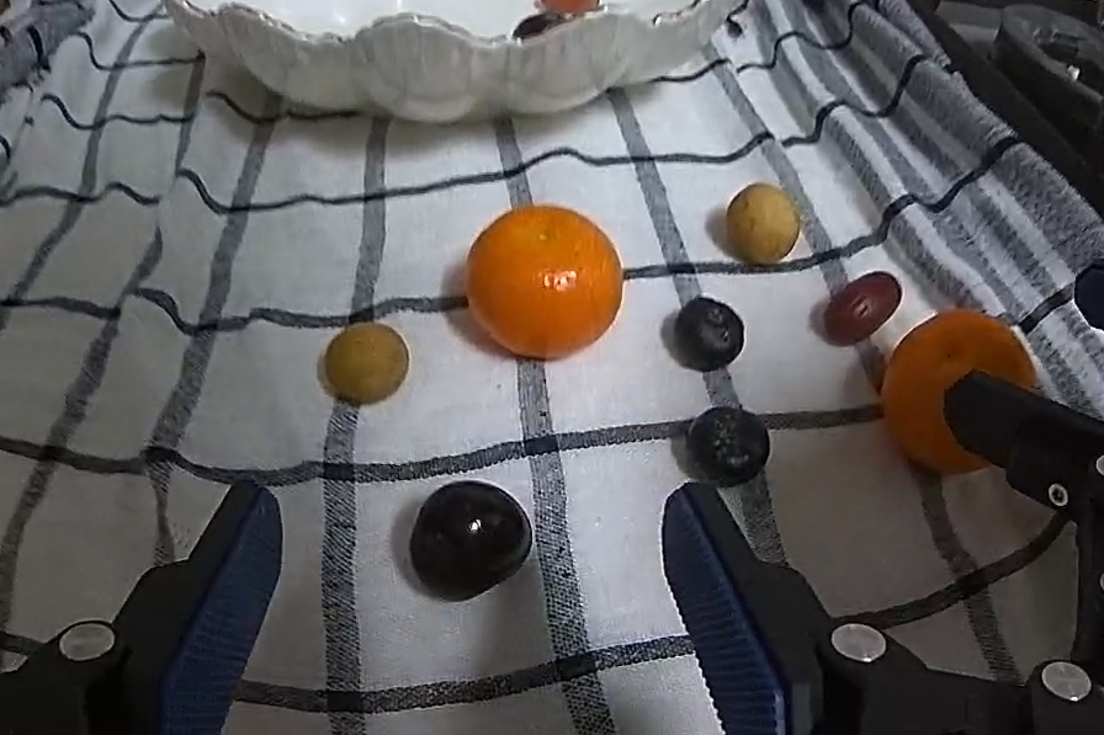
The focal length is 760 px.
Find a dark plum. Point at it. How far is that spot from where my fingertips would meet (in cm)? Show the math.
Where the fingertips would meet: at (469, 496), depth ≈ 13.1 cm
Dark plum: at (466, 548), depth ≈ 16.2 cm
Forward = object depth − fingertip depth = 16.2 − 13.1 = 3.1 cm
Right of the fingertips ≈ -0.1 cm
Down from the fingertips ≈ 2.1 cm
Total distance = √(forward² + right² + down²) = √(3.1² + (-0.1)² + 2.1²) = 3.7 cm
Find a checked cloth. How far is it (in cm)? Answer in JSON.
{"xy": [109, 265], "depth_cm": 25.7}
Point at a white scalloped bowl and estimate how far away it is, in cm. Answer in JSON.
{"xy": [456, 68], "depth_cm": 24.6}
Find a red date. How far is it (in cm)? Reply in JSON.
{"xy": [863, 308], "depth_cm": 21.6}
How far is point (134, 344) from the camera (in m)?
0.22
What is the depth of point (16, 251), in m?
0.27
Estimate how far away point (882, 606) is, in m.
0.16
